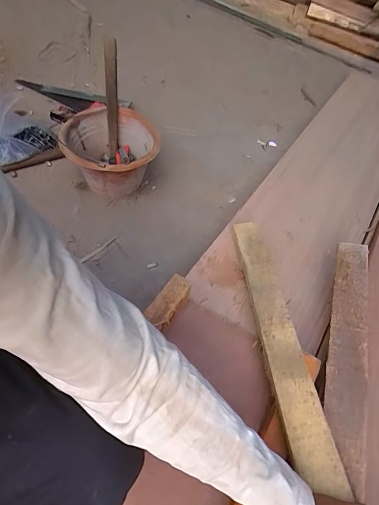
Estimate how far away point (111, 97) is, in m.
0.897
